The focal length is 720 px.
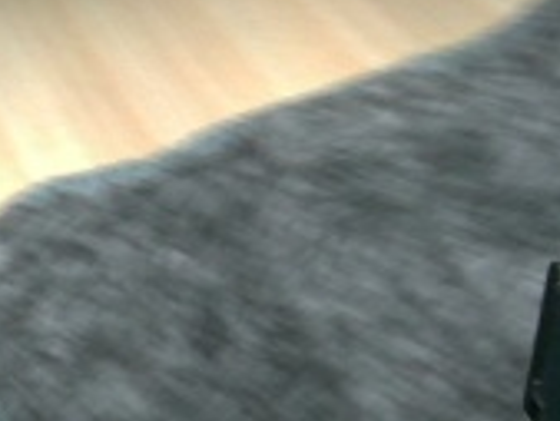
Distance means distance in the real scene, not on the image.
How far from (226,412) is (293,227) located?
4.0 centimetres

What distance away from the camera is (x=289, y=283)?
0.141m

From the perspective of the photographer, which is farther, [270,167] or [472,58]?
[472,58]

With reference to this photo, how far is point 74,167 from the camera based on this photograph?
14.8cm

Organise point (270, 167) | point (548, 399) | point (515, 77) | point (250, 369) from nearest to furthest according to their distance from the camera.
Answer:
point (548, 399)
point (250, 369)
point (270, 167)
point (515, 77)

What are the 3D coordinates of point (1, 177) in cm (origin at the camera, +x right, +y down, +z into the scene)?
(-5.8, -0.7, 14.5)

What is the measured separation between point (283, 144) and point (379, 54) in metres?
0.035

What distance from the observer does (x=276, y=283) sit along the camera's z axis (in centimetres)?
14.1

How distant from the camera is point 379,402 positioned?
0.132 meters

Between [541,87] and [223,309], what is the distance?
0.295 feet

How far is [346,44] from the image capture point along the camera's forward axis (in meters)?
0.175

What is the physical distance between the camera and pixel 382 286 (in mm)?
144

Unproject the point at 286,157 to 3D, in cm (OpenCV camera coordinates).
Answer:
(0.1, -1.1, 15.6)

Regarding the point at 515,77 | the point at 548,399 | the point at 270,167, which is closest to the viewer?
the point at 548,399

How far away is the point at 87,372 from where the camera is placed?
0.126 m

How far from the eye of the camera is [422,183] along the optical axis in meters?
0.157

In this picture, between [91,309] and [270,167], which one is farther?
[270,167]

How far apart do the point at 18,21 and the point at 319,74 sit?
0.072 meters

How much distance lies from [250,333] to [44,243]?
4.4cm

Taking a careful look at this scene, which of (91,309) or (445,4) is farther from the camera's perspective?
(445,4)

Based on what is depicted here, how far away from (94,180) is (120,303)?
2.8 centimetres

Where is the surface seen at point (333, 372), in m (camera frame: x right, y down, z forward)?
(0.009, 0.029, 0.134)

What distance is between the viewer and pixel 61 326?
0.130m
